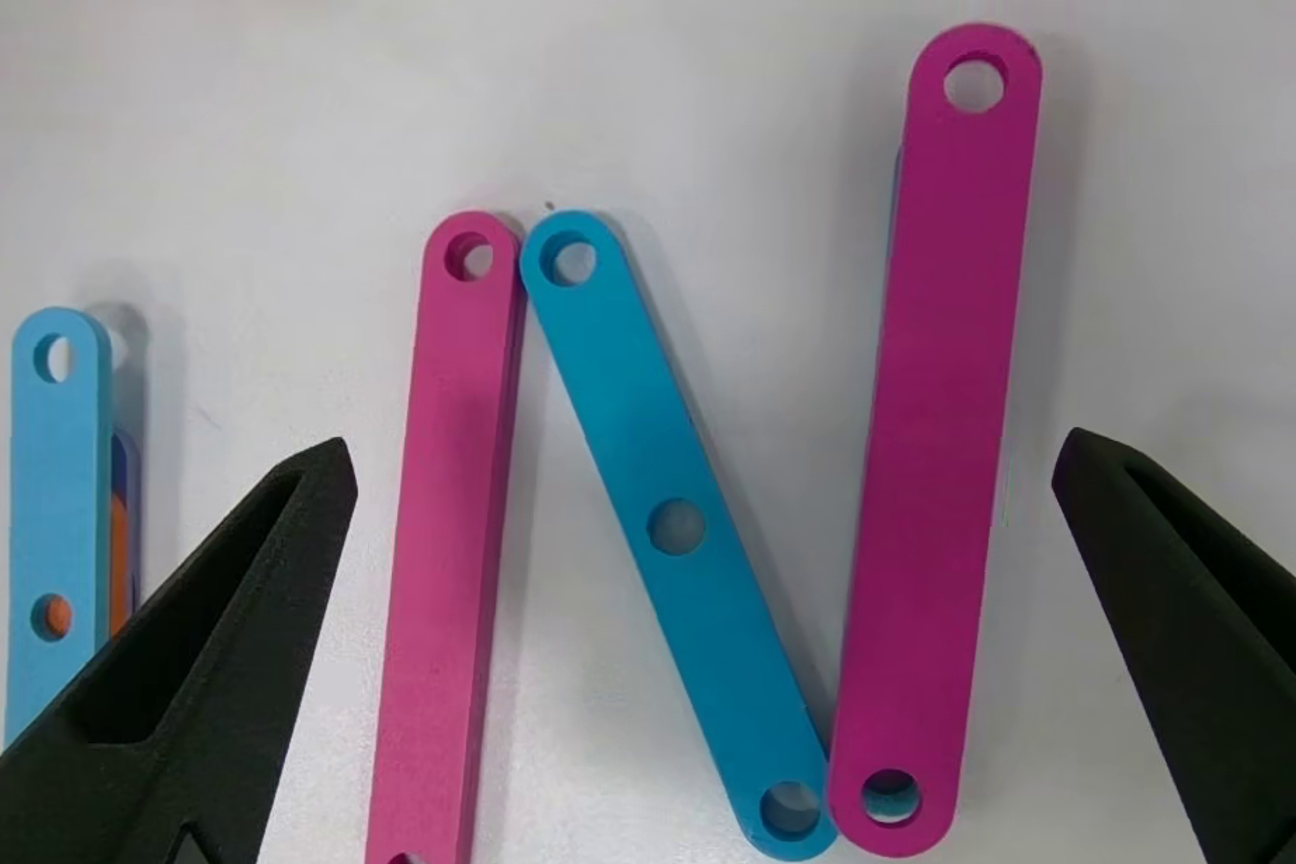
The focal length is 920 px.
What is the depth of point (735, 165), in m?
0.16
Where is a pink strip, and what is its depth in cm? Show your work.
Position in the image: (468, 312)
Endpoints: (395, 562), (496, 572)
Span in the image = √((496 - 395)² + (572 - 562)²) = 101 px
Real span ≈ 1.8 cm
Distance = focal length × real span / span in the image = 920 × 1.8 / 101 = 16.4 cm
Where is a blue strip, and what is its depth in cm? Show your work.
Position in the image: (593, 315)
Endpoints: (554, 216), (809, 857)
Span in the image = √((809 - 554)² + (857 - 216)²) = 690 px
Real span ≈ 11.6 cm
Distance = focal length × real span / span in the image = 920 × 11.6 / 690 = 15.5 cm
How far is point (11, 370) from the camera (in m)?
0.18
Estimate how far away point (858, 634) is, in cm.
14.2
